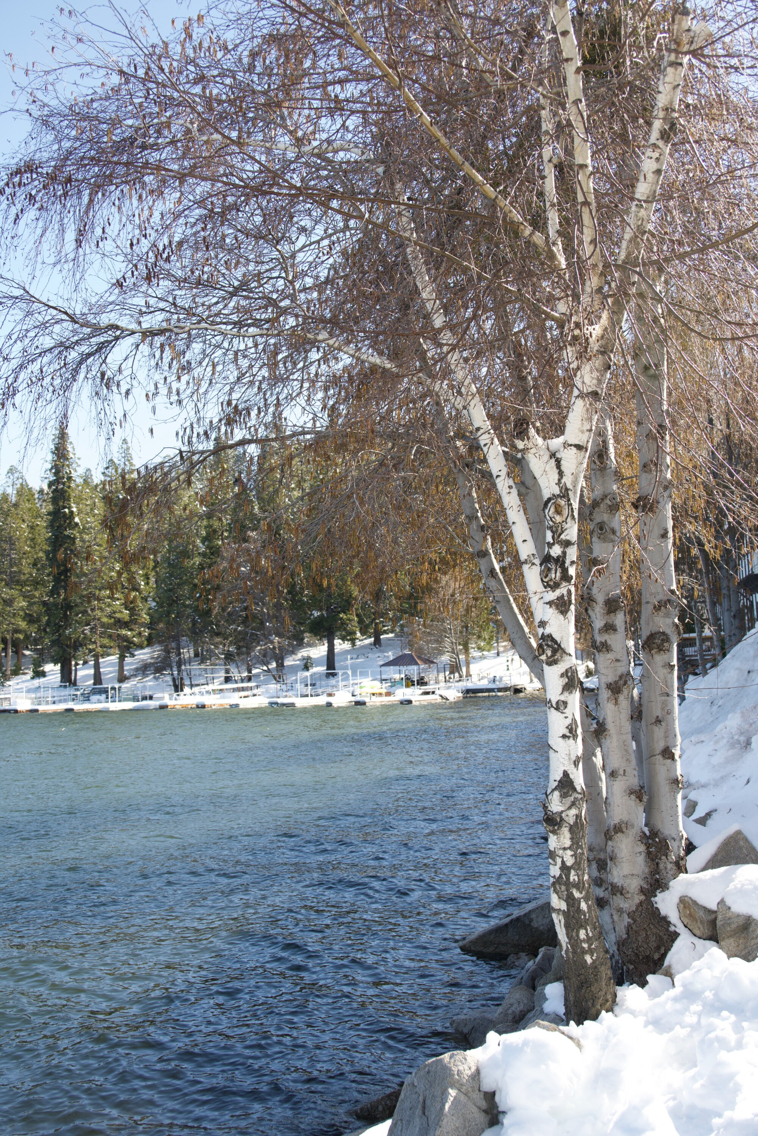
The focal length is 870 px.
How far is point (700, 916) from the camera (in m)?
5.672
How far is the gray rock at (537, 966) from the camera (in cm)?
765.6
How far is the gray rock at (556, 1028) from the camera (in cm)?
495.3
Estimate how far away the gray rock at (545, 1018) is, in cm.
570.7
